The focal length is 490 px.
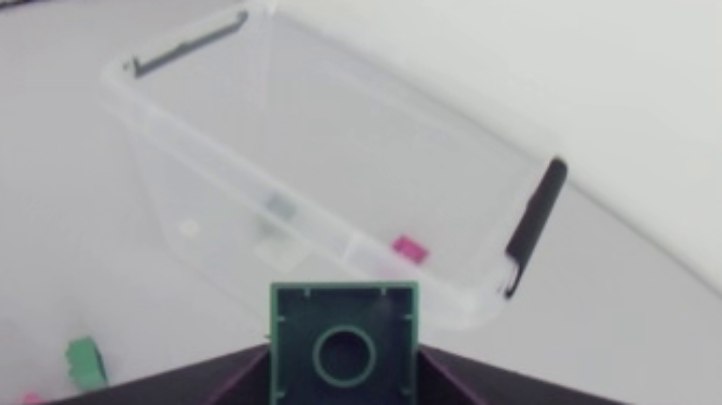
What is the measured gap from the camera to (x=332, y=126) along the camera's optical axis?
0.565 meters

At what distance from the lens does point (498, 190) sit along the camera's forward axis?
1.783 ft

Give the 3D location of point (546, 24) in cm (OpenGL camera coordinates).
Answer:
(21.4, 20.7, -51.4)

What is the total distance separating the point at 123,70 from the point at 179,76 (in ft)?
0.187

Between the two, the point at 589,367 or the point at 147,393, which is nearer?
the point at 147,393

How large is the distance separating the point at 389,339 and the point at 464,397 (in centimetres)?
3.3

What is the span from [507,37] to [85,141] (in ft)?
1.655

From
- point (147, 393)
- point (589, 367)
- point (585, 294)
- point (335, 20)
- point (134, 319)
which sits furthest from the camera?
point (335, 20)

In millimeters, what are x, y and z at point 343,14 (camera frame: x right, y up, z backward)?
(-24, 276, -681)

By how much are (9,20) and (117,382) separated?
71.2 centimetres

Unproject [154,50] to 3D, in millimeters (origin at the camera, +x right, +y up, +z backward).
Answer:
(-148, 111, -320)

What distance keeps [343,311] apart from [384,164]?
1.437 feet

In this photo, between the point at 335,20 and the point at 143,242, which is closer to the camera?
the point at 143,242

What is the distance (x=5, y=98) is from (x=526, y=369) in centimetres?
68.4

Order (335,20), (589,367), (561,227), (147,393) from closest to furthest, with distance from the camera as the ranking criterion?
(147,393) < (589,367) < (561,227) < (335,20)

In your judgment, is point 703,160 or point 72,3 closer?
point 703,160

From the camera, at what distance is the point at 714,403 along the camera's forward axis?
389 millimetres

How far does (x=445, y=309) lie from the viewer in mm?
214

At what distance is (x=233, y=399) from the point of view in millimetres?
71

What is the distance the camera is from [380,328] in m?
0.100

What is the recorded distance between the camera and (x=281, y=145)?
52.5 centimetres

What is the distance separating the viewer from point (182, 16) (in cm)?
71.2

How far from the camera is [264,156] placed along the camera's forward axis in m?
0.507
